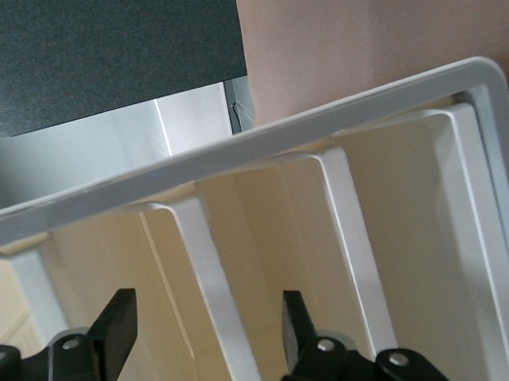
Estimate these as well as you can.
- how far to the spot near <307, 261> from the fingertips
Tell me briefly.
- 9.0 cm in a straight line.
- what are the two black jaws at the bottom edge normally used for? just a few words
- gripping and holding things
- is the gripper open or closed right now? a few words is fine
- it's open
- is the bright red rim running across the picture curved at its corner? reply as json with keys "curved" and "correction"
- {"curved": true, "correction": "the rim is light grey, not bright red"}
